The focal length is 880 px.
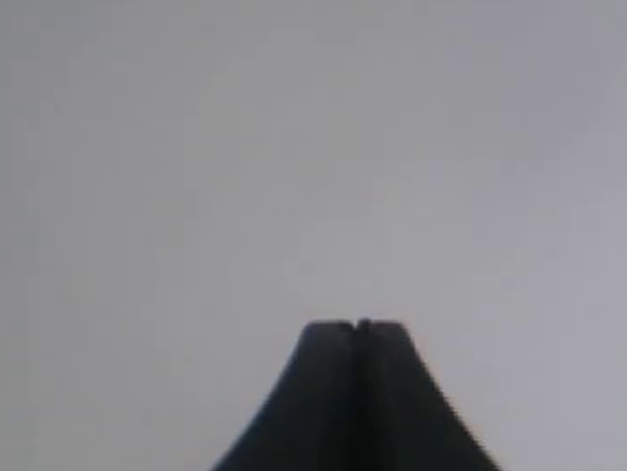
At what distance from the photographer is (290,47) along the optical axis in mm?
619

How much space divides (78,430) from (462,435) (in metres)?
0.634

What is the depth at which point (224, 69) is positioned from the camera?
2.034 ft

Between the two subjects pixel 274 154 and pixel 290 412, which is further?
pixel 274 154

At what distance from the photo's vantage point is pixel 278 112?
63.1 centimetres

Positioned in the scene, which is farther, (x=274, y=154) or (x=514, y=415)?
(x=514, y=415)

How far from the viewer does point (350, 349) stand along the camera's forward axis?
10.8 centimetres

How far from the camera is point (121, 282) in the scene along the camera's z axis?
654 mm

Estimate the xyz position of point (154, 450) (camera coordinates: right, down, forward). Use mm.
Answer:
(-118, 158, 690)

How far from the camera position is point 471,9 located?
2.027ft

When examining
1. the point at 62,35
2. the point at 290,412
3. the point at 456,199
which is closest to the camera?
the point at 290,412

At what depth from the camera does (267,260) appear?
658 millimetres

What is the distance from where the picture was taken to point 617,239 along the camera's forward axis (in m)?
0.668

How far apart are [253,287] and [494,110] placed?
0.220m

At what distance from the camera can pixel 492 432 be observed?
708 mm

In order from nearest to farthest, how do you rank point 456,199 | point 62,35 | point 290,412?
point 290,412, point 62,35, point 456,199

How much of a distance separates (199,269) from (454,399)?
222mm

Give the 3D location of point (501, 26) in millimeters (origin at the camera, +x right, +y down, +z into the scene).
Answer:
(135, -150, 621)

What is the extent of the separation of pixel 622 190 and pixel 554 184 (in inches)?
2.06

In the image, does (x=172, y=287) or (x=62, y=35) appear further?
(x=172, y=287)

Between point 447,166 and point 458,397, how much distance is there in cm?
18.2

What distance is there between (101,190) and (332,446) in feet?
1.865

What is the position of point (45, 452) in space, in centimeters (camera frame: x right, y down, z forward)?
(-19.5, 15.6, 68.3)
